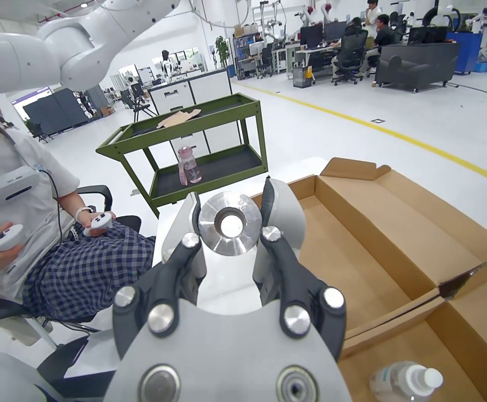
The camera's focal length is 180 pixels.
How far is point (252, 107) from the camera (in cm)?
78.2
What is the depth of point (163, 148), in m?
2.900
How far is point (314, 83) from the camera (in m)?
4.299
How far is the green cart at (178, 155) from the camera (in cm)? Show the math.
Actual span ~ 64.9 cm
Opposite edges: (129, 176), (262, 120)
Span in pixels = sqrt((262 - 129)**2 + (176 - 120)**2) = 144 px
Depth = focal length * actual span / span in pixels = 180 * 64.9 / 144 = 81.1 cm
